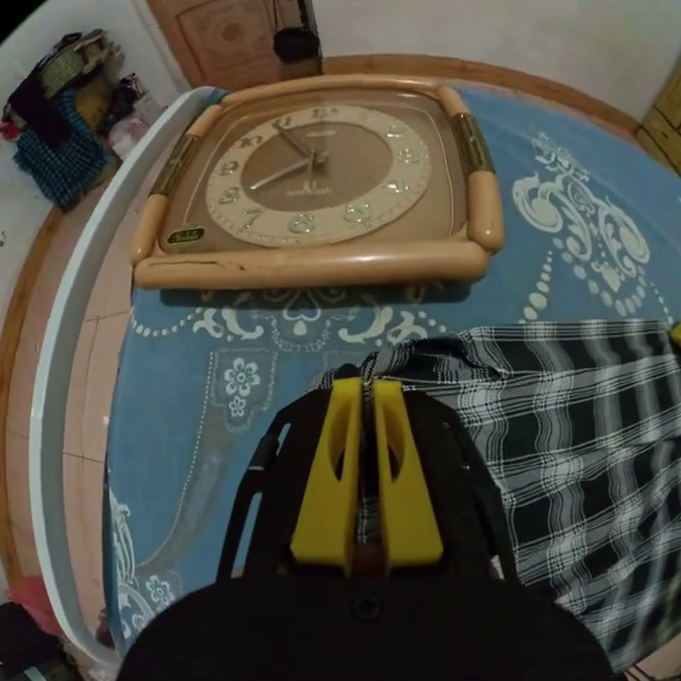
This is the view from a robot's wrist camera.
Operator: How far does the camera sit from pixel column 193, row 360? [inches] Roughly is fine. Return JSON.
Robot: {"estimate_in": 13}
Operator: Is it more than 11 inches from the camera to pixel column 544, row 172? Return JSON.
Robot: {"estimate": true}
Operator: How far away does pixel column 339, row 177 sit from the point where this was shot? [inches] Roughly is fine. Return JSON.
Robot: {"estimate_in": 13}
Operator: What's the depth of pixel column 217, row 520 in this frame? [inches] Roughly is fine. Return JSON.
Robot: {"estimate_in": 10}
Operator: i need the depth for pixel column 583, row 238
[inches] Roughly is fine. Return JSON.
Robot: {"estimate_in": 13}
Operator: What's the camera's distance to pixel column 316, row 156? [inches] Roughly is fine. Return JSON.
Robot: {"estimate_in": 14}
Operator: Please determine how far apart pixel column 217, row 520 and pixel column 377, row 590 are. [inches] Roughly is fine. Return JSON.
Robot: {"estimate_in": 12}
